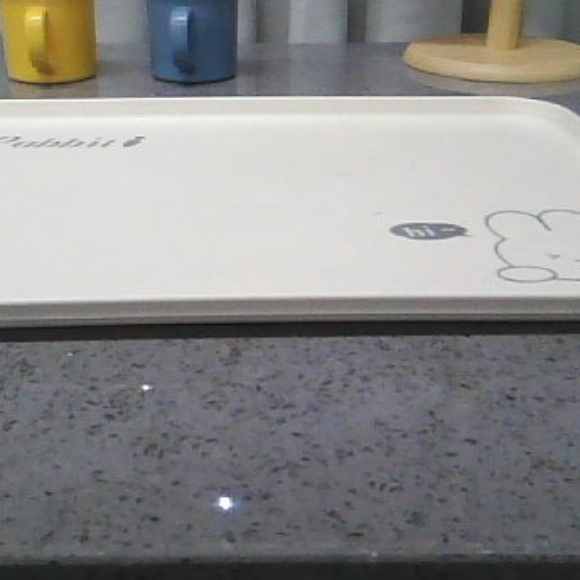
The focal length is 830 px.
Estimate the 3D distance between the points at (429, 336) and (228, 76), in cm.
39.2
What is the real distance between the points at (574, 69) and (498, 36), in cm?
6.8
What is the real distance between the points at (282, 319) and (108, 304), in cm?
5.6
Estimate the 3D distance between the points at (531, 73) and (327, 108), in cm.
20.4
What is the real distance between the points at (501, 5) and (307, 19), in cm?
18.3
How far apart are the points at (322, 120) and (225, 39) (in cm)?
14.5
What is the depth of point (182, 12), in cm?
58.9
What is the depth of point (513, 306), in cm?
27.0
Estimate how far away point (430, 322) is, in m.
0.277
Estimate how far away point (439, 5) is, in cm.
76.3
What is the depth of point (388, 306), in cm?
26.8
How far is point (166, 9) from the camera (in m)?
0.597
